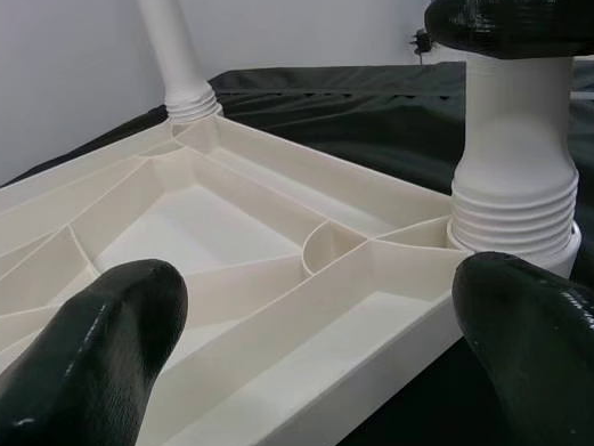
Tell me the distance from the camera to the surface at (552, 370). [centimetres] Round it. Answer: 7 centimeters
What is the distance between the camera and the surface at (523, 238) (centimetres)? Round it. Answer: 20 centimeters
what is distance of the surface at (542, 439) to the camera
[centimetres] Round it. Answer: 7 centimeters
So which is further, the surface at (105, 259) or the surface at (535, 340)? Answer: the surface at (105, 259)
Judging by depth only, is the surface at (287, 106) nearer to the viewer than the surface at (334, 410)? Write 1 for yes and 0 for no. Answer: 0
